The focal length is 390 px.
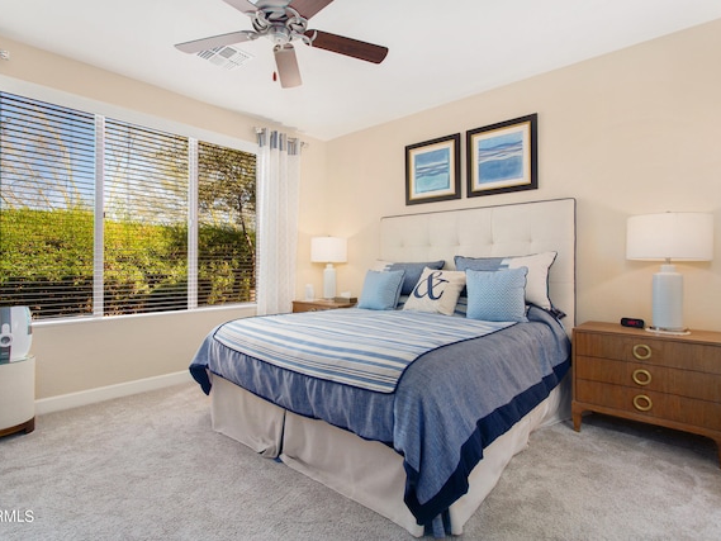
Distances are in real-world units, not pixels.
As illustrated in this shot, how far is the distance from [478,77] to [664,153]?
146cm

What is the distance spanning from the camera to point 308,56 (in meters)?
2.87

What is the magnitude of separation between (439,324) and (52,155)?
3.07m

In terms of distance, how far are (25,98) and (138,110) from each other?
74 cm

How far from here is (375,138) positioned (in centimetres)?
429

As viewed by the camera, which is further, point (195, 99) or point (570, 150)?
point (195, 99)

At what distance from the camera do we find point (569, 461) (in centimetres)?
214

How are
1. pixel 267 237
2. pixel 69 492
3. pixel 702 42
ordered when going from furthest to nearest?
pixel 267 237 → pixel 702 42 → pixel 69 492

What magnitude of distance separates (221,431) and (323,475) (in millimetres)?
903

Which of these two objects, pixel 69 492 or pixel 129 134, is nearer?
pixel 69 492

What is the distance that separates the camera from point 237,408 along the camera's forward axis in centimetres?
239

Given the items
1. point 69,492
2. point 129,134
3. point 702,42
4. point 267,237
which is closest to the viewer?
point 69,492

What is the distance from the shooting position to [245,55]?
2.82m

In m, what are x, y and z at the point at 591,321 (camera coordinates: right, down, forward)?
(1.68, 0.37, 2.92)

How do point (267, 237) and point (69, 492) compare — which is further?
point (267, 237)

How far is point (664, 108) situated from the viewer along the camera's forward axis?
8.75 ft

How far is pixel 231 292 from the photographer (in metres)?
4.01

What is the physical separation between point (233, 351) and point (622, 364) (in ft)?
7.57

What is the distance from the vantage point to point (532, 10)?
240 cm

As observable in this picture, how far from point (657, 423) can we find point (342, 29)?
9.98 feet

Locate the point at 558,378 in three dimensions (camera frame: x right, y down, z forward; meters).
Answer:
(1.24, 0.68, 2.50)

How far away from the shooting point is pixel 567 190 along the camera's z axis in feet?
10.1

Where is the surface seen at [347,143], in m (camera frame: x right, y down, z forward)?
(-0.15, -1.48, 4.58)
